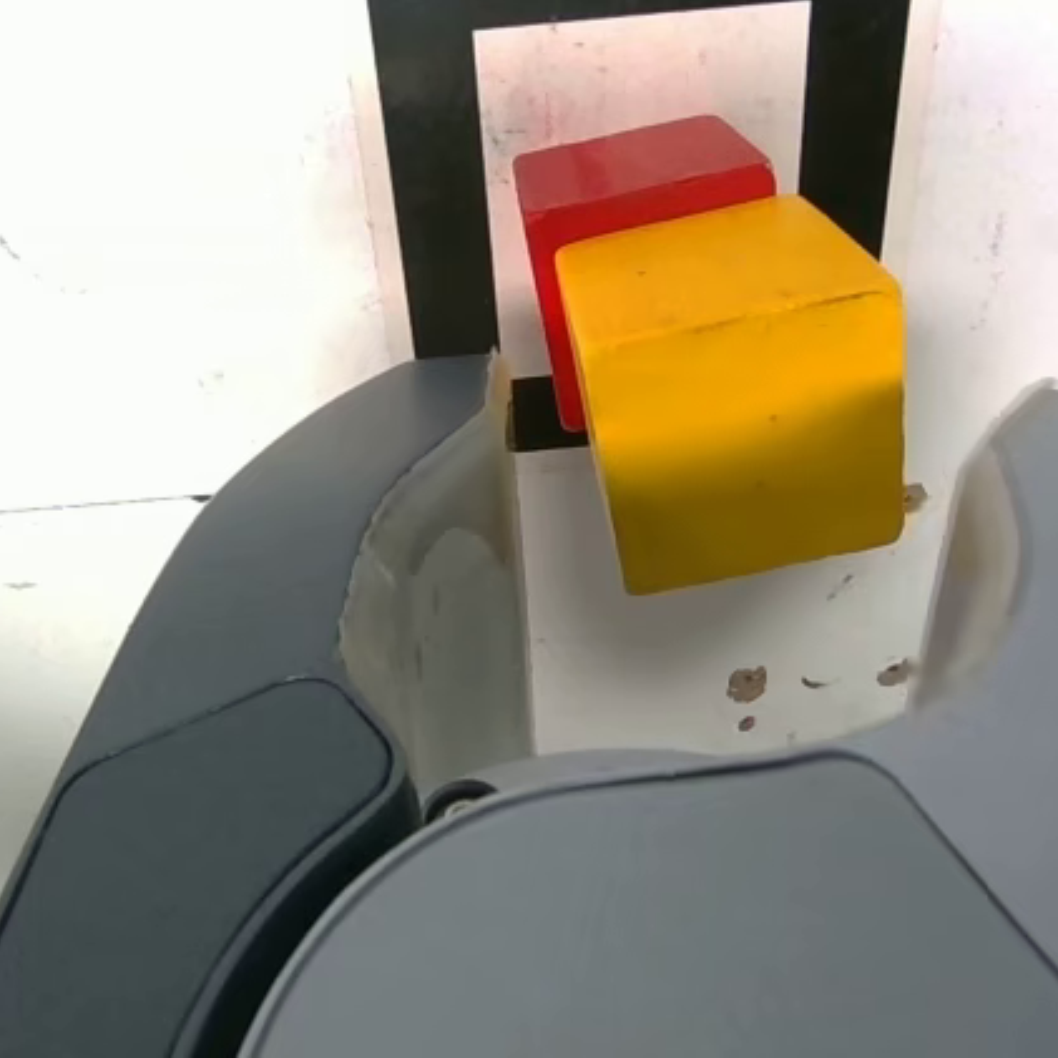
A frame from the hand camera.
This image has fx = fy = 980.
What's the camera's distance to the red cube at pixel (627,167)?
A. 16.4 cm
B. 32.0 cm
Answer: A.
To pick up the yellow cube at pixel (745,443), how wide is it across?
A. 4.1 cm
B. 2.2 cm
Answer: A.
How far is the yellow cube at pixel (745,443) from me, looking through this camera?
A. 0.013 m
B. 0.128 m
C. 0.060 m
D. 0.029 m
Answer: B.
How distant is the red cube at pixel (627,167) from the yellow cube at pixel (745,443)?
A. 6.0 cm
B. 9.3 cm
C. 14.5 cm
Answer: A.
